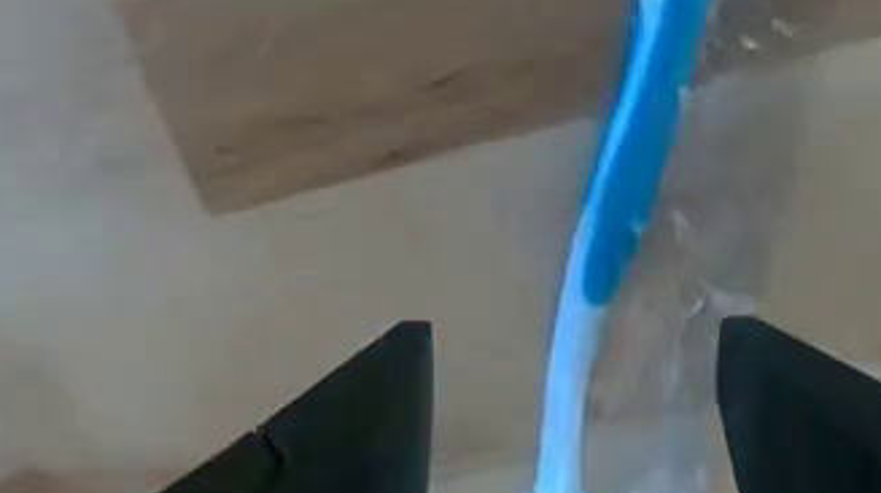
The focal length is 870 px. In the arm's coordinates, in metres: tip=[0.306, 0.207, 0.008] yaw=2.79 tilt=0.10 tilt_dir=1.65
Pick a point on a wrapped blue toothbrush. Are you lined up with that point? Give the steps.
Wrapped blue toothbrush: pixel (639, 227)
Spot straight below the gripper: (576, 269)
Gap right in the picture: about 0.009 m
Gap up in the picture: about 0.007 m
Picture right, in the arm's axes = (cos(yaw), sin(yaw)) = (cos(2.79), sin(2.79)) = (-0.939, 0.344)
Picture up, in the arm's axes = (-sin(yaw), cos(yaw)) = (-0.344, -0.939)
Move = gap right * picture right + gap up * picture up = 0.009 * (-0.939, 0.344) + 0.007 * (-0.344, -0.939) = (-0.011, -0.003) m
New position = tip + move = (0.306, 0.207) + (-0.011, -0.003) = (0.295, 0.204) m
Length of the move = sqrt((-0.011)^2 + (-0.003)^2) = 0.011 m
Lined up (within 0.02 m)? 0.011 < 0.02, so yes
